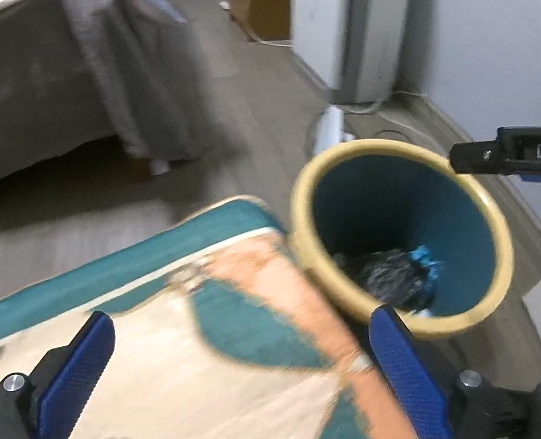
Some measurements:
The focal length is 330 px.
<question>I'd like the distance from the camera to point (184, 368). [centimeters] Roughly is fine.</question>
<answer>24</answer>
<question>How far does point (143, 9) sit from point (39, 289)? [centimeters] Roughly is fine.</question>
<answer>54</answer>
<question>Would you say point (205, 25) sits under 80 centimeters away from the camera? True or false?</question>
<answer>False.</answer>
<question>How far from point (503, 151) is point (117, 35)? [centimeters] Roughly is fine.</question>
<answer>57</answer>
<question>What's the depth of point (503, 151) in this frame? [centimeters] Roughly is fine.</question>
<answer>13</answer>
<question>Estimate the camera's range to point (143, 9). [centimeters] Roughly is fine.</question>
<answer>50</answer>
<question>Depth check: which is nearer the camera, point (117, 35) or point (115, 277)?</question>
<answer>point (115, 277)</answer>
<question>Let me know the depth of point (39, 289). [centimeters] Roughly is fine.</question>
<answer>27</answer>
